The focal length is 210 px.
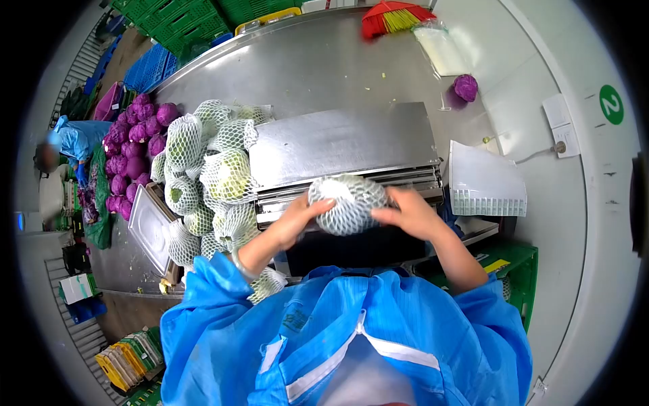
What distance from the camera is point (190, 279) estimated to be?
30.0 centimetres

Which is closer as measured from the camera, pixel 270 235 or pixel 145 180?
pixel 270 235

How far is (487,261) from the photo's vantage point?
1.740 feet

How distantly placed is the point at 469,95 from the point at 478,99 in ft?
0.42

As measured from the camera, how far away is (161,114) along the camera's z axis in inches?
23.62

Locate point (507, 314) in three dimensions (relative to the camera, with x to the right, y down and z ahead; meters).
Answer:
(0.278, 0.171, 0.198)

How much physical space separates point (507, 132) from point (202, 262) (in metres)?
1.05

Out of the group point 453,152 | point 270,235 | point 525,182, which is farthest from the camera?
point 453,152

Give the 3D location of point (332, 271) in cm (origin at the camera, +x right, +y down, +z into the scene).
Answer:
(1.0, 16.9, 50.5)

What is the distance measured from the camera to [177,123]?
439mm

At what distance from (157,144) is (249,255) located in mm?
760

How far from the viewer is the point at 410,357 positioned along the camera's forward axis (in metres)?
0.15

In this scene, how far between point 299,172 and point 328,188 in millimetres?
199

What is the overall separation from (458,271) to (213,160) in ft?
2.06

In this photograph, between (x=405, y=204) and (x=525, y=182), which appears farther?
(x=525, y=182)

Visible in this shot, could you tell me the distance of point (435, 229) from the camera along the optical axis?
30.1cm

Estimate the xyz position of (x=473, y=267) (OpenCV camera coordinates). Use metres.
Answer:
(0.262, 0.114, 0.296)

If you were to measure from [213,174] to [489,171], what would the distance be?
853 mm

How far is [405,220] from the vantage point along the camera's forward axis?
0.989 ft

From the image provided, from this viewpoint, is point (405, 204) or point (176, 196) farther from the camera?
point (176, 196)

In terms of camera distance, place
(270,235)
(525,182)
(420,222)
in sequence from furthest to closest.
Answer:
(525,182)
(270,235)
(420,222)

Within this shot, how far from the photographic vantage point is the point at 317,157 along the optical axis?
1.637 feet

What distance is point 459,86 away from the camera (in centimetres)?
56.1
